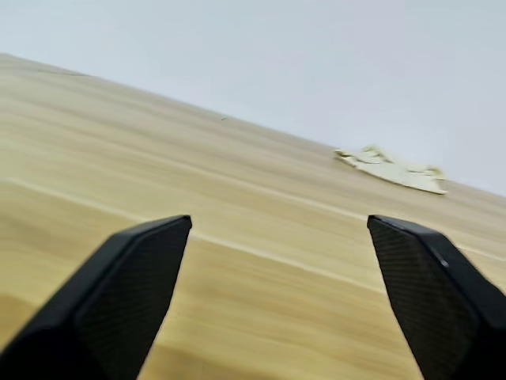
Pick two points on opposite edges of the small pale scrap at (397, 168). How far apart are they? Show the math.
Actual size ≈ 20.1 cm
Opposite edges: (349, 152), (439, 183)
Size in the image = √((439 - 349)² + (183 - 152)²) = 95 px
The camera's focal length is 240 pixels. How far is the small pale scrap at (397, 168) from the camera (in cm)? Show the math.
Depth = focal length × actual size / size in the image = 240 × 20.1 / 95 = 50.8 cm
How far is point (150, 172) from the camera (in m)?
0.26
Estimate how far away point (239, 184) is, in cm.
28.7
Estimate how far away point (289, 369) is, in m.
0.11
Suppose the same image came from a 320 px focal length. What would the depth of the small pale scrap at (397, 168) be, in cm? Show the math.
Depth = focal length × actual size / size in the image = 320 × 20.1 / 95 = 67.7 cm
